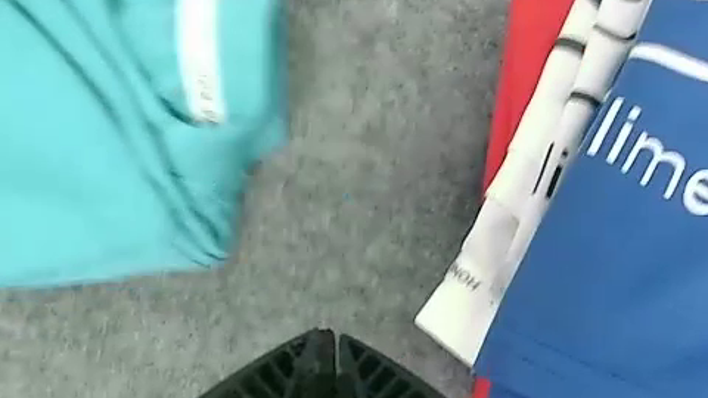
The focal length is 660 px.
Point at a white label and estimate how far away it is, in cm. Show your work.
Position in the image: (201, 50)
Endpoints: (177, 51), (220, 51)
Apparent size = 220 − 177 = 43 px
Physical size ≈ 1.3 cm
Depth = focal length × physical size ÷ apparent size = 660 × 1.3 ÷ 43 = 20.0 cm
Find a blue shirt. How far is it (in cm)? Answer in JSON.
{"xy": [691, 182], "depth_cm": 20.7}
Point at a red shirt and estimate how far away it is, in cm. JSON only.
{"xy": [521, 80], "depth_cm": 23.5}
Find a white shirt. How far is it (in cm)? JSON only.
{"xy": [528, 213], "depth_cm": 22.3}
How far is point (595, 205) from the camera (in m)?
0.204
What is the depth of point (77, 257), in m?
0.209
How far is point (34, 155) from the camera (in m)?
0.205
